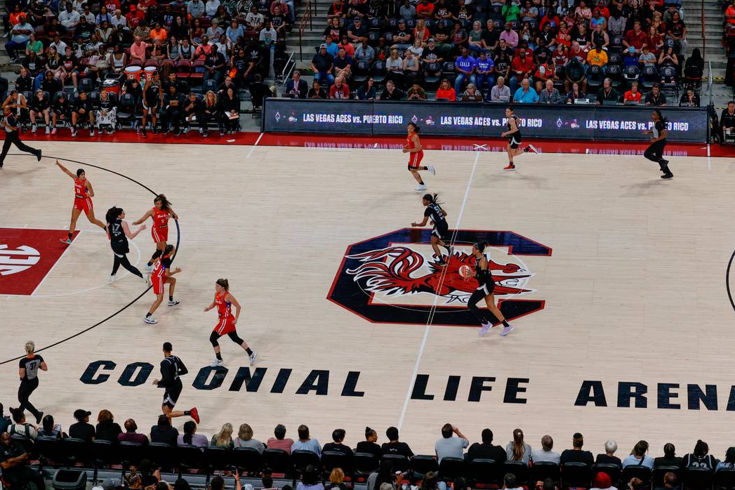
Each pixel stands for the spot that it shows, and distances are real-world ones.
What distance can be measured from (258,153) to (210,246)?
226 inches

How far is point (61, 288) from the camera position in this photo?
75.6 feet

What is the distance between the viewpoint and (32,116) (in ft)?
103

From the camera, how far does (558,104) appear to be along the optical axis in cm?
3001

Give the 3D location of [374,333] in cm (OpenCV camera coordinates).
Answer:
(13, 161, 2111)

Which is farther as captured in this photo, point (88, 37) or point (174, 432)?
point (88, 37)

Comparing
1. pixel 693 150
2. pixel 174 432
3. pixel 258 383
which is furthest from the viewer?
pixel 693 150

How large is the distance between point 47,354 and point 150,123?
12.5 m

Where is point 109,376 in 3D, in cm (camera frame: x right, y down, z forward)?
(-444, 226, 1990)

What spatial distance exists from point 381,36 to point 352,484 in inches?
830

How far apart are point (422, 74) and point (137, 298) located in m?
12.5

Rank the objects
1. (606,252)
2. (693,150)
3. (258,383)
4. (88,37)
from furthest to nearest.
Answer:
(88,37) > (693,150) > (606,252) > (258,383)

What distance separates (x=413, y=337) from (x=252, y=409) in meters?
3.54

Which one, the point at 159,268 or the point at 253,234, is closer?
the point at 159,268

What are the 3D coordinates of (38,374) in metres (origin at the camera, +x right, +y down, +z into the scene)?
(-5.69, 2.24, 20.06)

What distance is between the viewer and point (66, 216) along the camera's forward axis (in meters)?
26.3

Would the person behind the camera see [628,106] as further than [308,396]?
Yes

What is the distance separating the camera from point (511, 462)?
50.0 feet

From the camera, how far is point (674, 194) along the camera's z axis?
1041 inches

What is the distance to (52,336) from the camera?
21.2 meters

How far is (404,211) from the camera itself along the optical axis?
25931 mm

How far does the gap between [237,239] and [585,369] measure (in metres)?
8.64

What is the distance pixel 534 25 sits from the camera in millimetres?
33456
